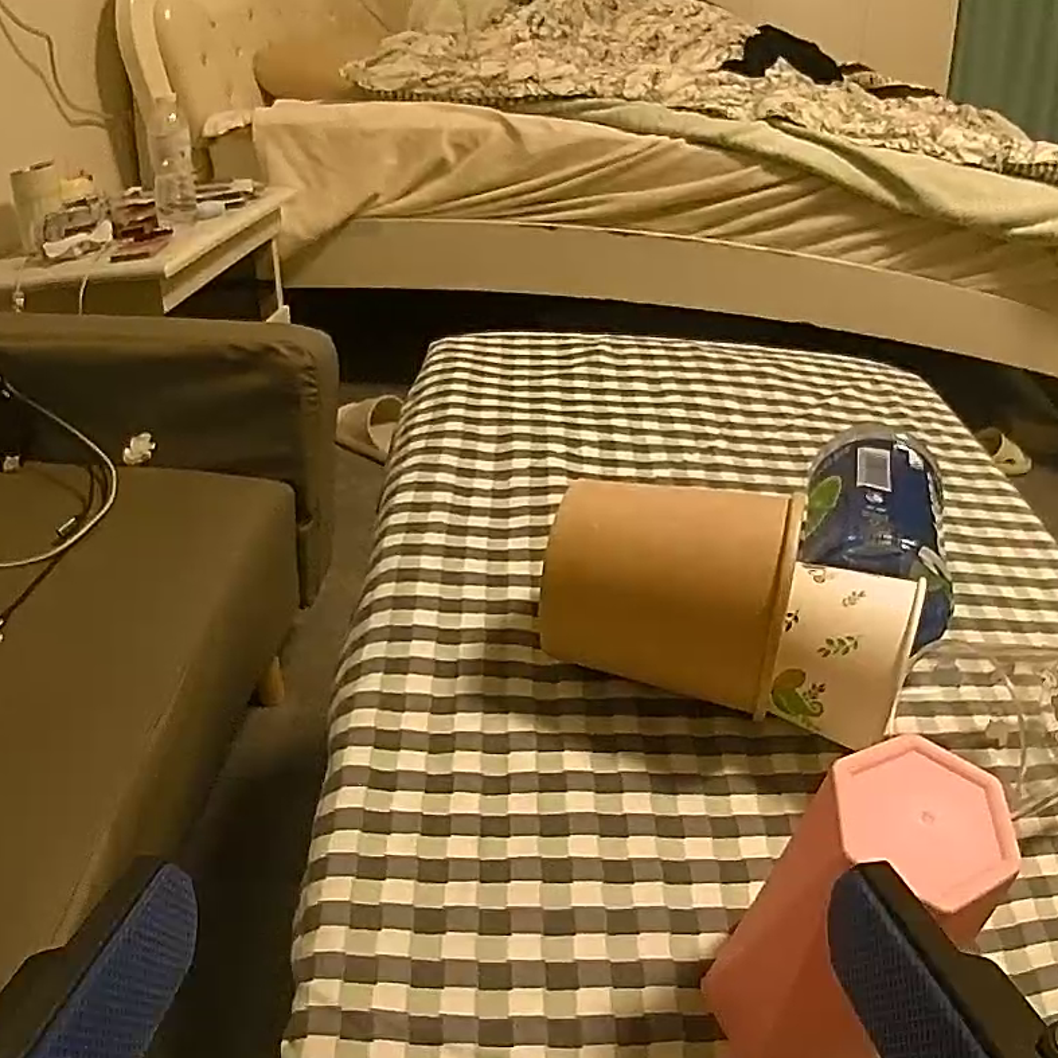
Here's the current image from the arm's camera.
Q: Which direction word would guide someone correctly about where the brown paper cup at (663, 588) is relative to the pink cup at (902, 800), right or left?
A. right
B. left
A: B.
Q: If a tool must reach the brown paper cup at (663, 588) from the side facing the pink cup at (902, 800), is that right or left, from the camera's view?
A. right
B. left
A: A.
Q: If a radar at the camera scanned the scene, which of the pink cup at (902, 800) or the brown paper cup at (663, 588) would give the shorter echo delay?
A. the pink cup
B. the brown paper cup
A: A.
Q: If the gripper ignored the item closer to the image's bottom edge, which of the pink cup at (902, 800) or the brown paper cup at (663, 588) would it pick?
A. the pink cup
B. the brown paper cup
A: B.
